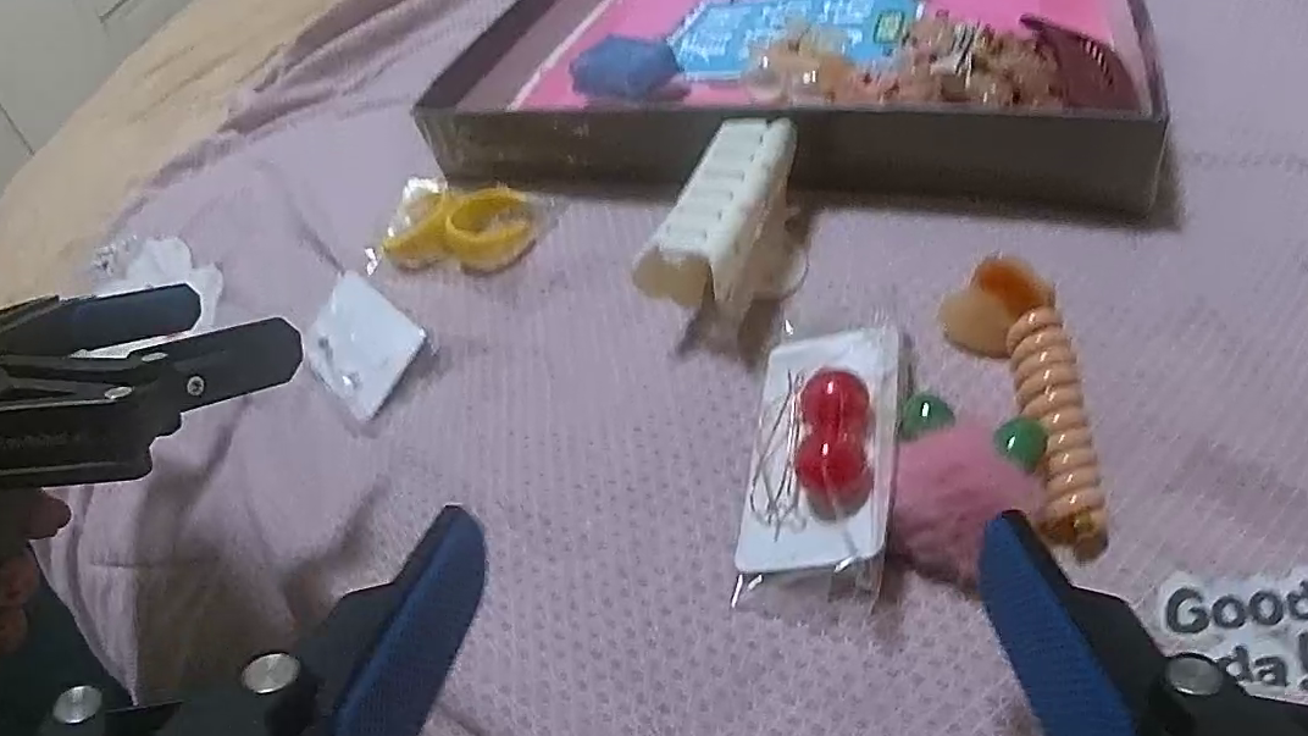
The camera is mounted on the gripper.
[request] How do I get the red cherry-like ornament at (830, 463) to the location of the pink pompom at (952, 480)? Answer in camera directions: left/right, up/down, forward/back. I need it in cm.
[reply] 2.7 right, 0.3 down, 0.8 back
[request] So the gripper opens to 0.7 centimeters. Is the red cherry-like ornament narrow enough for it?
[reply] No.
